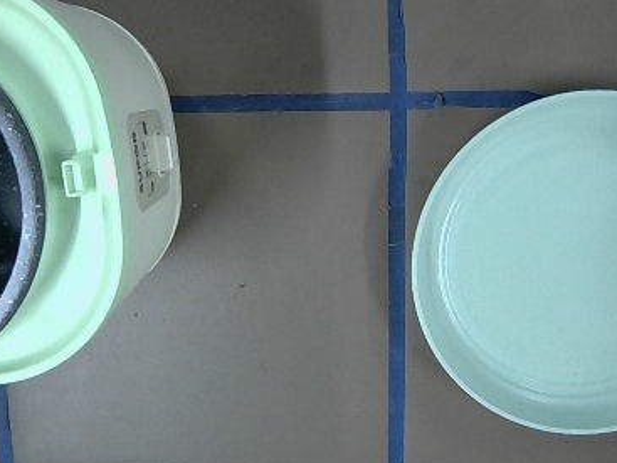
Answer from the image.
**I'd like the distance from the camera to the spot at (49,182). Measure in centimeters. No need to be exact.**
30

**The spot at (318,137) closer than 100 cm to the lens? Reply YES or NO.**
YES

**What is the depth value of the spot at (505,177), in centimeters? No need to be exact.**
44

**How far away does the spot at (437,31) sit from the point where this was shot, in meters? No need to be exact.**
0.44

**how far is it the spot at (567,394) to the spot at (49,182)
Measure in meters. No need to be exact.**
0.33

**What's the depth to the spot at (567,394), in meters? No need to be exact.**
0.47

